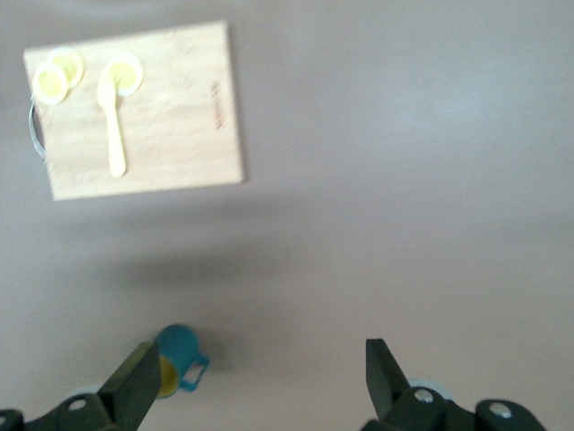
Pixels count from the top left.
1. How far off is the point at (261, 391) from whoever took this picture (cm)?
63.5cm
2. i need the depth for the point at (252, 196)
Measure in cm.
57.3cm
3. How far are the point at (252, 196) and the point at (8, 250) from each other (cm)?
46.2cm
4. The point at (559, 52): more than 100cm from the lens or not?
no
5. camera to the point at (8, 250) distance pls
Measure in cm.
63.1cm
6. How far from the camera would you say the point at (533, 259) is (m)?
0.538m
